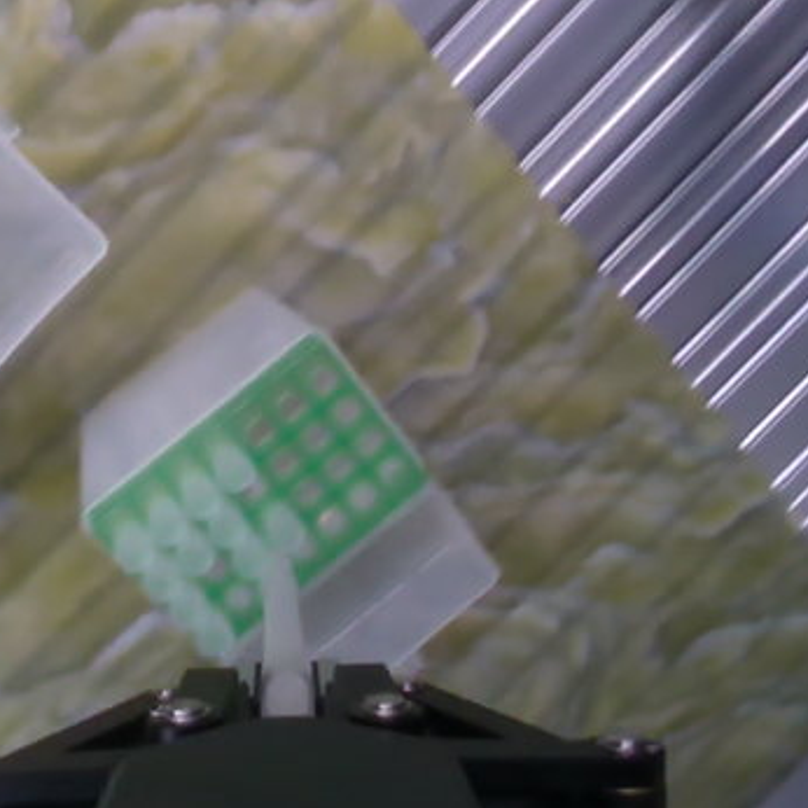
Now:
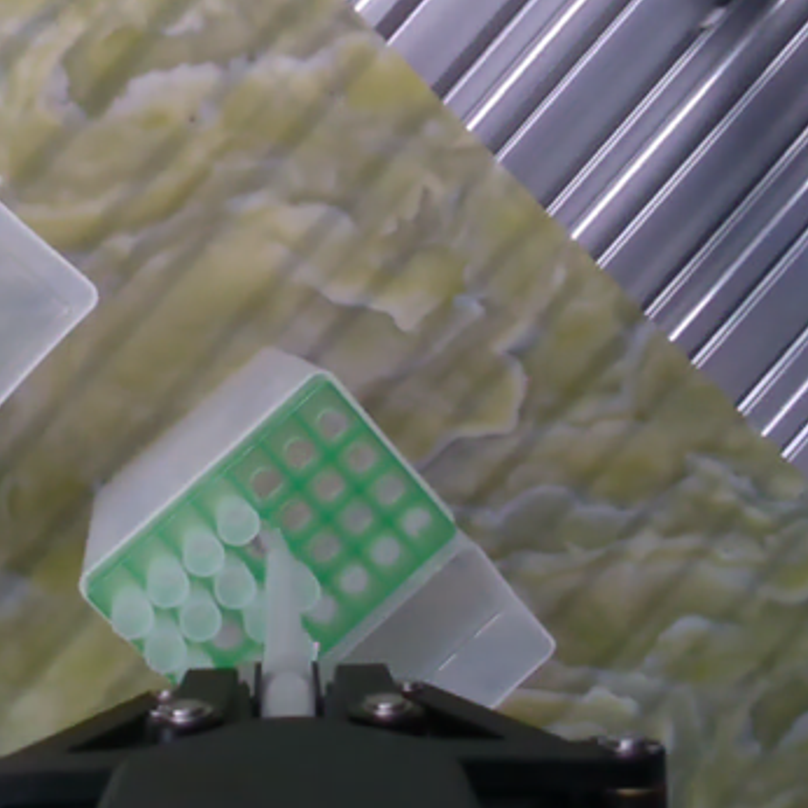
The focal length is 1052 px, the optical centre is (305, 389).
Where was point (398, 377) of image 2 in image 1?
[370, 319]
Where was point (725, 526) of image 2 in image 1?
[651, 466]
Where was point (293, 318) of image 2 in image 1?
[276, 260]
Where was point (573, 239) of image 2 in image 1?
[542, 195]
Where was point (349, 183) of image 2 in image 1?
[337, 130]
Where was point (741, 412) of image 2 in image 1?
[676, 363]
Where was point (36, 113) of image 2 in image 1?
[38, 45]
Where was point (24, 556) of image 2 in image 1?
[11, 474]
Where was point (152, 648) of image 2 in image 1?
[150, 581]
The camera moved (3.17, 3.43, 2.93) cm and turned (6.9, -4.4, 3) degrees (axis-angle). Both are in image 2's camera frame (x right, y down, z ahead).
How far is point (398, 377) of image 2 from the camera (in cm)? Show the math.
Match in image 1: (370, 319)
Lens distortion: small
Without the rotation = (370, 319) rotated by (-6.9, 4.4, -3) degrees = (451, 440)
Parallax in y = 440 − 377 = 63 px
Pixels from centre = 440 − 389 = 51 px
Depth = (focal length × move down − pixels from centre × move ahead) ÷ parallax = (1052 × 3.43 − 51 × 2.93) ÷ 63 = (3608.36 − 149.43) ÷ 63 = 3458.93 ÷ 63 = 54.9 cm
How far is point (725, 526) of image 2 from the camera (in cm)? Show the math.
Match in image 1: (651, 466)
Lens distortion: small
Without the rotation = (651, 466) rotated by (-6.9, 4.4, -3) degrees = (756, 578)
Parallax in y = 578 − 526 = 52 px
Pixels from centre = 578 − 389 = 189 px
Depth = (focal length × move down − pixels from centre × move ahead) ÷ parallax = (1052 × 3.43 − 189 × 2.93) ÷ 52 = (3608.36 − 553.77) ÷ 52 = 3054.59 ÷ 52 = 58.7 cm
